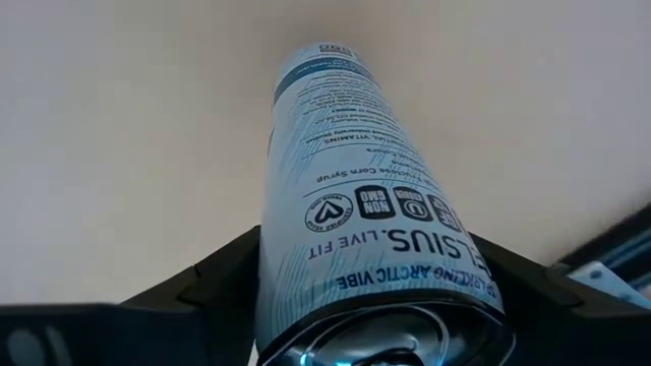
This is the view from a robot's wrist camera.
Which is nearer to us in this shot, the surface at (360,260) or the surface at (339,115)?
the surface at (360,260)
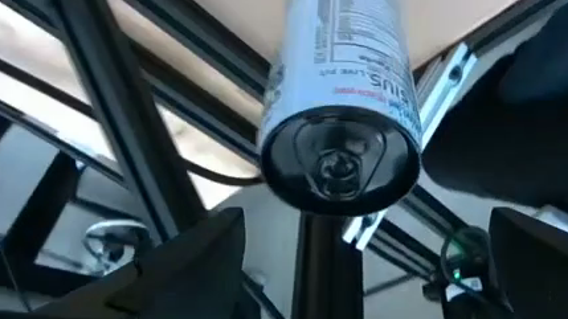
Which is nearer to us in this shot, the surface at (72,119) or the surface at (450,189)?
the surface at (72,119)
